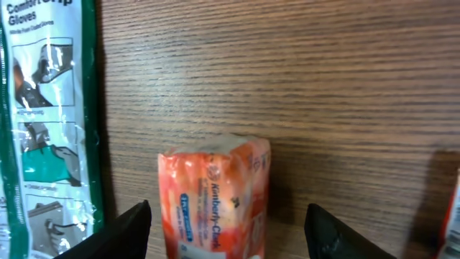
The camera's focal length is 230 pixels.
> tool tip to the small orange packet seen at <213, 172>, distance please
Approximately 1.3 in
